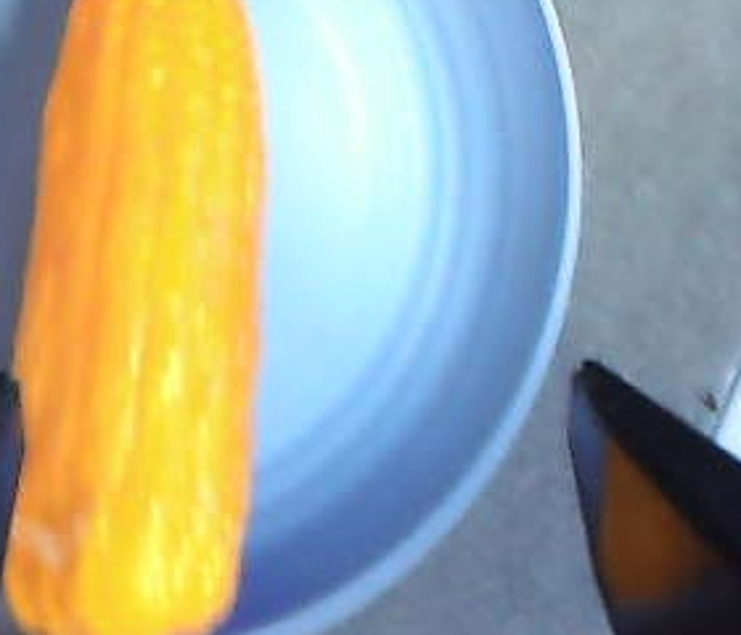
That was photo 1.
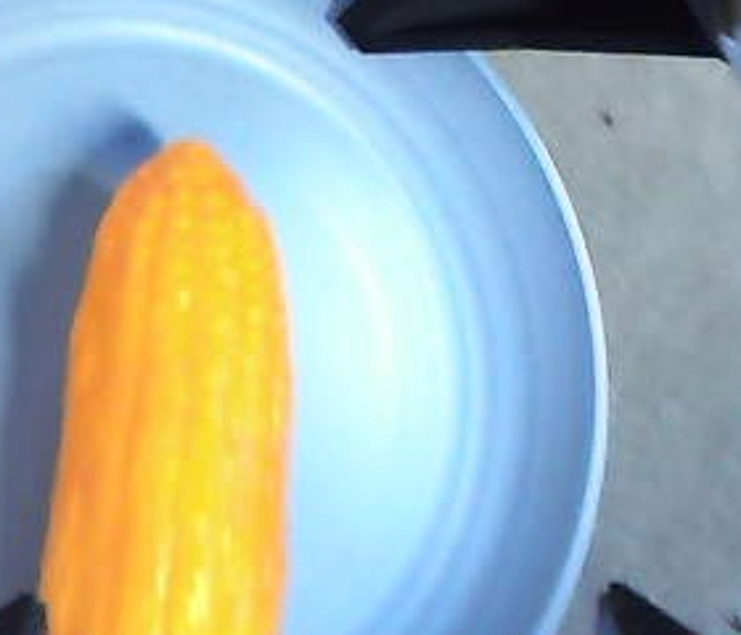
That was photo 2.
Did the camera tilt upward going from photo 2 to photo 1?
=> no
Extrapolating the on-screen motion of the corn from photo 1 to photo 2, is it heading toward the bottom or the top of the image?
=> the bottom
